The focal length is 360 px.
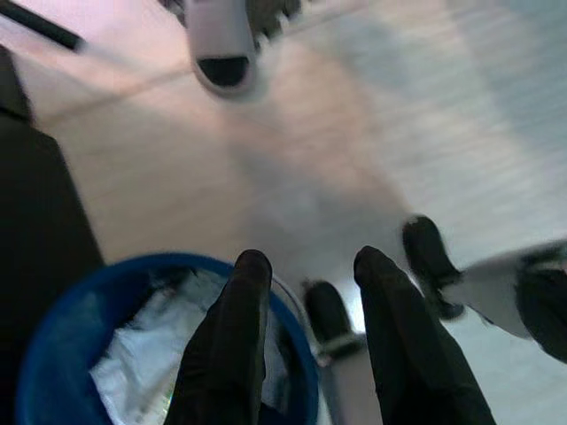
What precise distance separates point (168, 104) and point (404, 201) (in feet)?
1.496

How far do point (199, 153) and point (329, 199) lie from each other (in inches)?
9.58

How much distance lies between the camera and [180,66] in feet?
2.144

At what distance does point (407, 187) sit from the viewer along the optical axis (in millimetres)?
641

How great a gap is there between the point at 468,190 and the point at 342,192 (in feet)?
0.740

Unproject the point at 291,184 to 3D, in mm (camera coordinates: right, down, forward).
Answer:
(8, -47, 638)

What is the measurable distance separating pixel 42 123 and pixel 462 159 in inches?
29.68

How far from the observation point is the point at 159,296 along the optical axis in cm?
50.1

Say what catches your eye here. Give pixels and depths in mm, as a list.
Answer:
- blue bucket [53, 354]: 395 mm

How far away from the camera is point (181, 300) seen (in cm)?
49.7

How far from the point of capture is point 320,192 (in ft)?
2.094

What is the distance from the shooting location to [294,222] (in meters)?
0.634

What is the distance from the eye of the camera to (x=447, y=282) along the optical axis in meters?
0.564

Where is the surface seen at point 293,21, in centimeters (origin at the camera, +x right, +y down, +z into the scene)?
(1.4, -35.0, 66.3)

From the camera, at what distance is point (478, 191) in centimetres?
64.1
